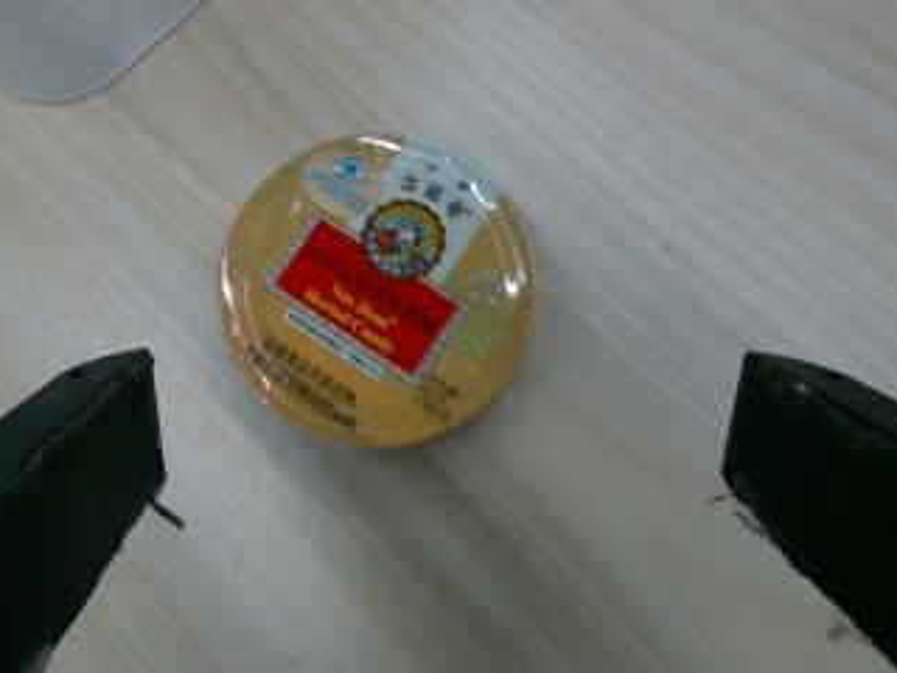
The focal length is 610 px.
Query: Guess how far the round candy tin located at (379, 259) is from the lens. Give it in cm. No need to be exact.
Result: 14
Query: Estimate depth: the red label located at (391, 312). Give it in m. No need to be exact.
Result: 0.14
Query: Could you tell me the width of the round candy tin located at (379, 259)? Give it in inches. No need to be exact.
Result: 3
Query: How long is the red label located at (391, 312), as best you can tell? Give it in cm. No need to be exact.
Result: 4
